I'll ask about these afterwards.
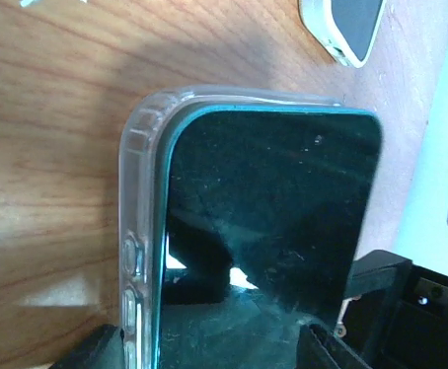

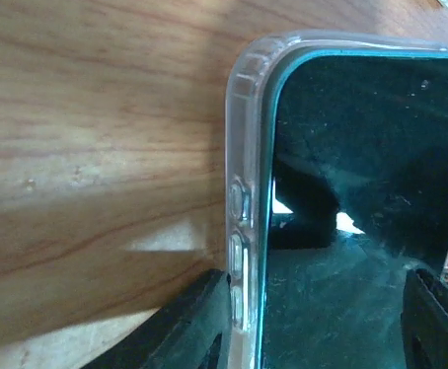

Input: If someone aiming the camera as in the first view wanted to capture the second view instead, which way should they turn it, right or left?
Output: left
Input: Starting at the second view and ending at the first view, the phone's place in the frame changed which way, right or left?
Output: left
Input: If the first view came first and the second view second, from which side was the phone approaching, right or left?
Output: left
